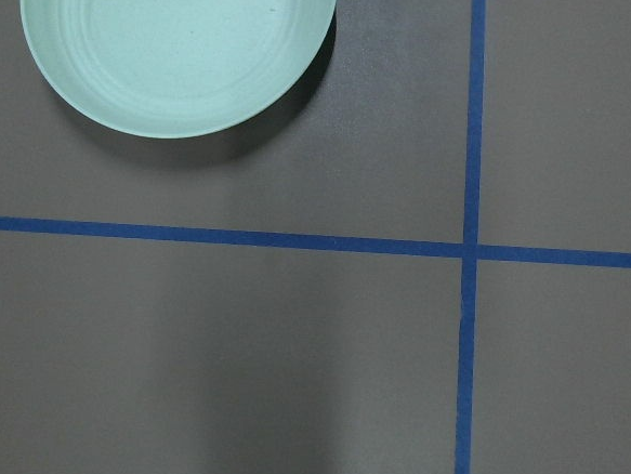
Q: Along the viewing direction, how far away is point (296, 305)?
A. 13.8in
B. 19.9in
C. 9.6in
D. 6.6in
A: A
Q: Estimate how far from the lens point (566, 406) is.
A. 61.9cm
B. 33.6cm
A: B
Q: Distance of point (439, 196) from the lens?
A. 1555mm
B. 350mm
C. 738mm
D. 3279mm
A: B
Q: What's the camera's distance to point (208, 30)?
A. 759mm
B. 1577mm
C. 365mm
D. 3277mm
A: C
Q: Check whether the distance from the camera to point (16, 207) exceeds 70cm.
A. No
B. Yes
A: A
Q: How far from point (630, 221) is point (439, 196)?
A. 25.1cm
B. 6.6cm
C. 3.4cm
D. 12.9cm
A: D
